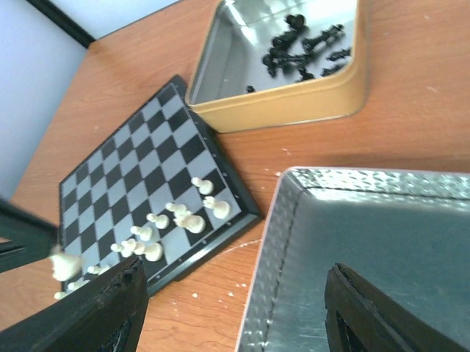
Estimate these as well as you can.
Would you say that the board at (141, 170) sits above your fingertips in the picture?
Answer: Yes.
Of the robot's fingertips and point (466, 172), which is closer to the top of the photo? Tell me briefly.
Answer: Point (466, 172) is nearer the top of the photo than the robot's fingertips.
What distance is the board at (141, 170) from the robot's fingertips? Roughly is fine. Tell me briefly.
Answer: It measures 315mm.
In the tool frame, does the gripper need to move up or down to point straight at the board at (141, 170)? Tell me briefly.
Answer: Move down.
